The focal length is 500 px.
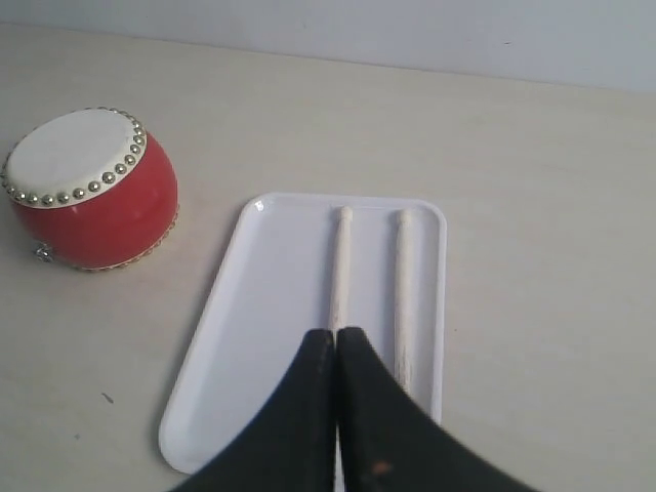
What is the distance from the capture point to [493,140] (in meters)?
0.529

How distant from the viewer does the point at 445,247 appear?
44.2 centimetres

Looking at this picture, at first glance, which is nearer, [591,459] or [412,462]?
[412,462]

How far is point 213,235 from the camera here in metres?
0.480

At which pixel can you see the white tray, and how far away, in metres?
(278, 309), 0.417 metres

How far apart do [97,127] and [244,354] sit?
0.219m

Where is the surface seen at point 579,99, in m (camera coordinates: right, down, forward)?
(0.276, -0.137, 0.556)

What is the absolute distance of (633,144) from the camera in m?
0.504

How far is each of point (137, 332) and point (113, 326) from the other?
0.079ft

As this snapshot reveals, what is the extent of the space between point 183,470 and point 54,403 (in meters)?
0.123

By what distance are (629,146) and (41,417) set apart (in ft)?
1.873

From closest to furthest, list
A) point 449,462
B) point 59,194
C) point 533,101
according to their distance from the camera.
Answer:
point 449,462 < point 59,194 < point 533,101

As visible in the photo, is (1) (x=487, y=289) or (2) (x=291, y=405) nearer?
(2) (x=291, y=405)

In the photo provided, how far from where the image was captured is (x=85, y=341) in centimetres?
42.0

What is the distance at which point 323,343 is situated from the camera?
10.6 cm

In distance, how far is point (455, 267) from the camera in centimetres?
43.0

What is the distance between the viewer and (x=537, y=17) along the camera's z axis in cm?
53.2

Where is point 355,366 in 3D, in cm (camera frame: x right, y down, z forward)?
(0.5, 2.7, 9.6)
